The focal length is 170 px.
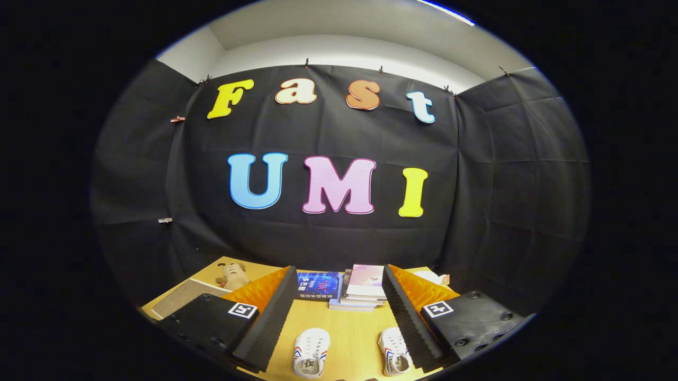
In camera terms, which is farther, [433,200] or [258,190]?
[433,200]

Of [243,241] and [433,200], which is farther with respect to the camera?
[433,200]

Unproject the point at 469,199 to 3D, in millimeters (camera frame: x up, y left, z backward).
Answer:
(-14, -835, -937)

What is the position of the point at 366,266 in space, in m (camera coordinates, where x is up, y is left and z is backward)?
(-0.344, -0.098, -0.691)

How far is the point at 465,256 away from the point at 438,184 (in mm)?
595

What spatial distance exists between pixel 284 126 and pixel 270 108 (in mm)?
182

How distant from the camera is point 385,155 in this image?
3.054 ft

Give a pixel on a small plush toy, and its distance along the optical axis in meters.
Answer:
(235, 275), 0.549 meters

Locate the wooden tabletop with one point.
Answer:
(349, 328)

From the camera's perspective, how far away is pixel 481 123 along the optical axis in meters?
0.840

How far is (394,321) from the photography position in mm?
407

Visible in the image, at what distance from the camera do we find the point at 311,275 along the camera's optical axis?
0.649 meters

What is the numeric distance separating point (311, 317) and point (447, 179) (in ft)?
3.667

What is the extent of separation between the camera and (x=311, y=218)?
887mm

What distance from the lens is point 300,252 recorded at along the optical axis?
2.901 ft

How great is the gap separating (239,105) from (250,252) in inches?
41.81

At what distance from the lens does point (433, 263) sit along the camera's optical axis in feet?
3.243

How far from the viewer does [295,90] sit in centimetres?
84.7
